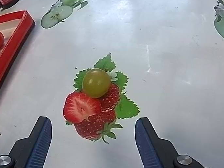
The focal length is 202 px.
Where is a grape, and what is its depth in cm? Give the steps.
Pixel: (95, 82)
Endpoints: (89, 96), (102, 70)
Size in the image = √((102 - 89)² + (96 - 70)²) = 29 px
Physical size ≈ 2.7 cm
Distance from the camera = focal length · physical size / size in the image = 202 · 2.7 / 29 = 18.8 cm
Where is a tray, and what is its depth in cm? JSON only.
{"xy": [7, 61], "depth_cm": 26.6}
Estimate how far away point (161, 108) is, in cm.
16.4
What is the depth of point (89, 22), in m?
0.274
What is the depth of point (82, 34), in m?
0.263
